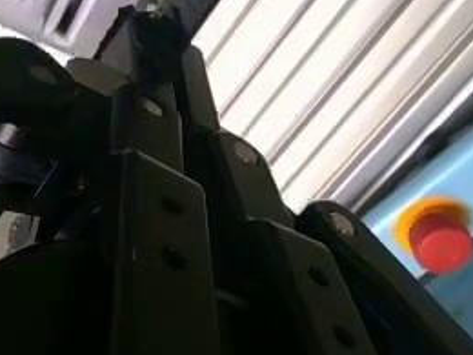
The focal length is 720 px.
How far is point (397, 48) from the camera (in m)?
0.351
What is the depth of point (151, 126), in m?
0.117
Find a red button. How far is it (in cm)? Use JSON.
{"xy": [442, 243], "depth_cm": 34.6}
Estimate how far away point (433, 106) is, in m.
0.366
